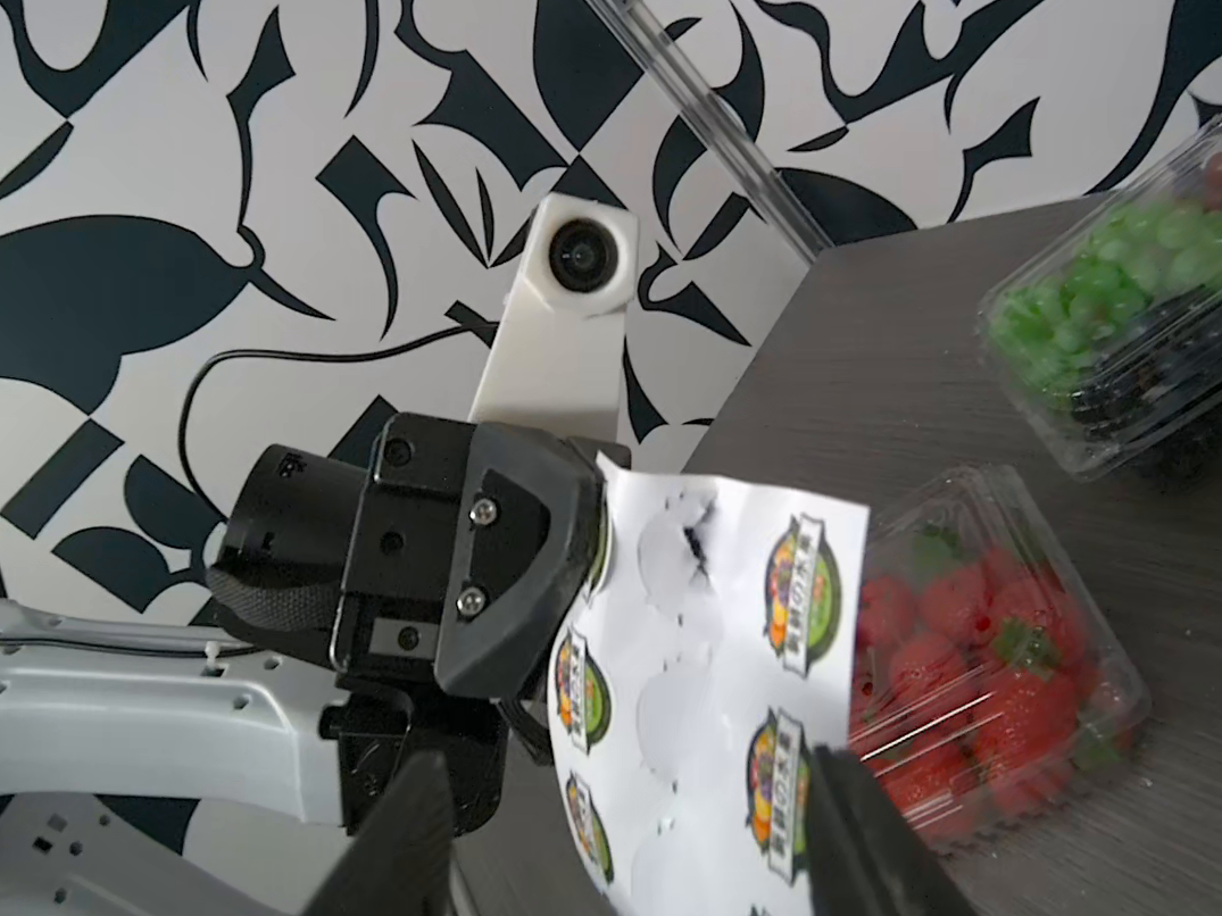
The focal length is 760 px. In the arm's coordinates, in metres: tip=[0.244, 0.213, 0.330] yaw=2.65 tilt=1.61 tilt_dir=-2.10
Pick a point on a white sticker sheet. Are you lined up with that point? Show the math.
White sticker sheet: at (691, 722)
Spot straight below the gripper: (736, 854)
Offset right in the picture ≈ -0.003 m
Offset up in the picture ≈ 0.018 m
Picture right, in the arm's axes = (cos(yaw), sin(yaw)) = (cos(2.65), sin(2.65)) = (-0.882, 0.472)
Picture up, in the arm's axes = (-sin(yaw), cos(yaw)) = (-0.472, -0.882)
Move = offset right × picture right + offset up × picture up = -0.003 × (-0.882, 0.472) + 0.018 × (-0.472, -0.882) = (-0.006, -0.017) m
New position = tip + move = (0.244, 0.213) + (-0.006, -0.017) = (0.238, 0.196) m
Length of the move = √((-0.006)² + (-0.017)²) = 0.018 m
Lined up (within 0.02 m)? 0.018 < 0.02, so yes
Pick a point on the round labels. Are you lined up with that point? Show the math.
Round labels: at (796, 581)
Spot straight below the gripper: (736, 854)
Offset right in the picture ≈ 0.026 m
Offset up in the picture ≈ 0.014 m
Picture right, in the arm's axes = (cos(yaw), sin(yaw)) = (cos(2.65), sin(2.65)) = (-0.882, 0.472)
Picture up, in the arm's axes = (-sin(yaw), cos(yaw)) = (-0.472, -0.882)
Move = offset right × picture right + offset up × picture up = 0.026 × (-0.882, 0.472) + 0.014 × (-0.472, -0.882) = (-0.030, 0.000) m
New position = tip + move = (0.244, 0.213) + (-0.030, 0.000) = (0.214, 0.213) m
Length of the move = √((-0.030)² + 0.000²) = 0.030 m
Lined up (within 0.02 m)? 0.030 ≥ 0.02, so no
